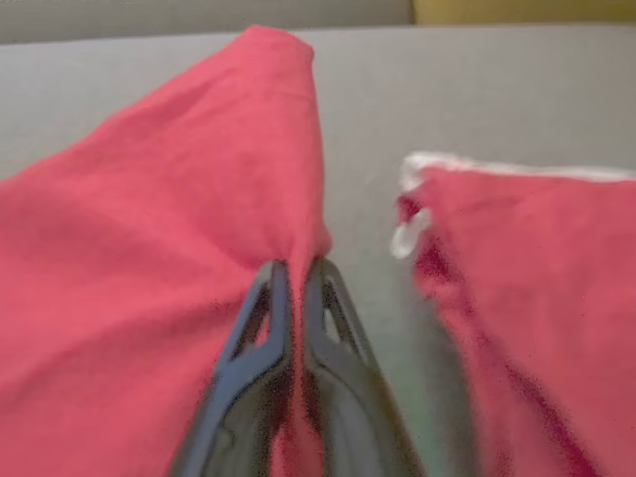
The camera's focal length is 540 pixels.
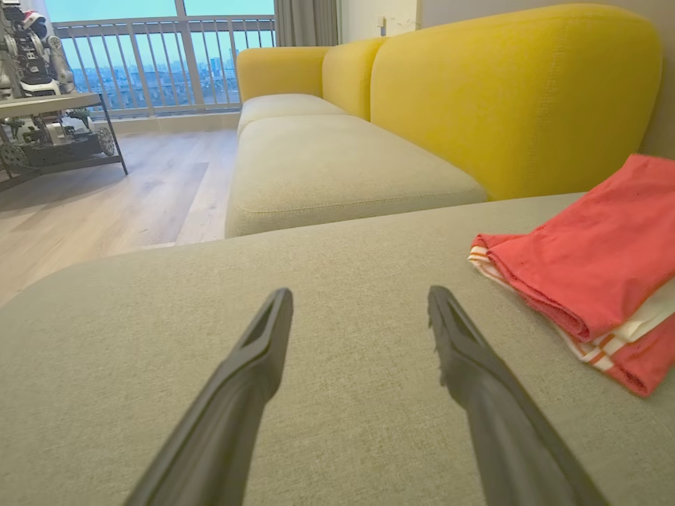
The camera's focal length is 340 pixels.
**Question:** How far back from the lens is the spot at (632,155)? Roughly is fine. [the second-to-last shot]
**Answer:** approx. 0.28 meters

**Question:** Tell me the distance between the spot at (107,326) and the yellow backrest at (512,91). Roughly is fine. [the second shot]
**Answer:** approx. 0.78 meters

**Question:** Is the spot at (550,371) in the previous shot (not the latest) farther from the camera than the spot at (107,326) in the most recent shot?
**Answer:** no

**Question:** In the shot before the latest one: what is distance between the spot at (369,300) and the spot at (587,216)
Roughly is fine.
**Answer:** approx. 0.08 meters

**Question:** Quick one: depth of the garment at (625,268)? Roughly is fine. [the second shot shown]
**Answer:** approx. 0.24 meters

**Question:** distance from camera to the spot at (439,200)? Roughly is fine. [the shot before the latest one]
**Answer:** approx. 0.18 meters

